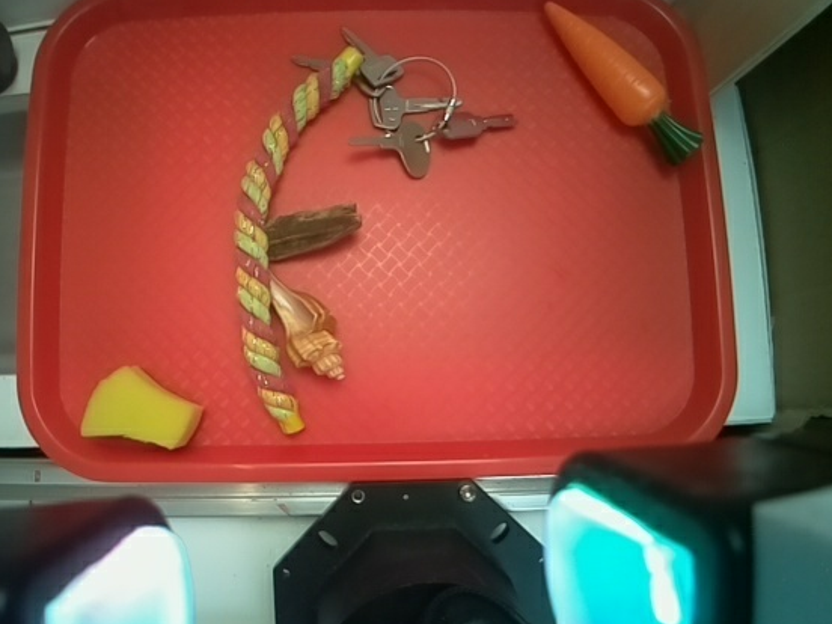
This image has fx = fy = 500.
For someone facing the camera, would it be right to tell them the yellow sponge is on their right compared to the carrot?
Yes
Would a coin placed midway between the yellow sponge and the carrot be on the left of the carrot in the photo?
Yes
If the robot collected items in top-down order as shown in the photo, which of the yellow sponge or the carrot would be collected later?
The yellow sponge
